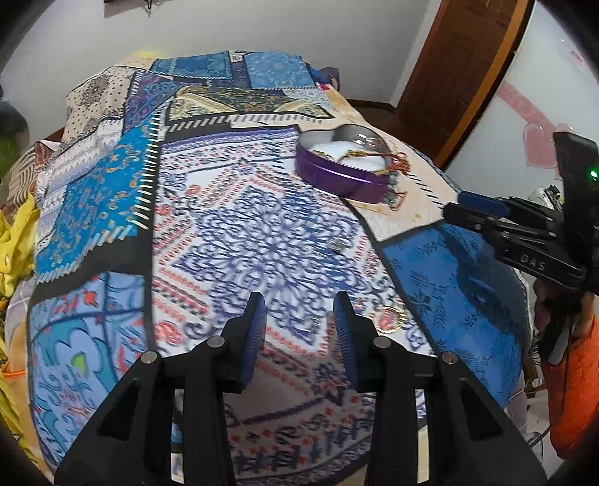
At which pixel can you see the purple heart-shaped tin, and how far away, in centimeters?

x=339, y=173, 19.6 cm

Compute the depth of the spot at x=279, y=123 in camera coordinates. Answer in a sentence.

In this image, the depth of the spot at x=279, y=123 is roughly 26.9 cm.

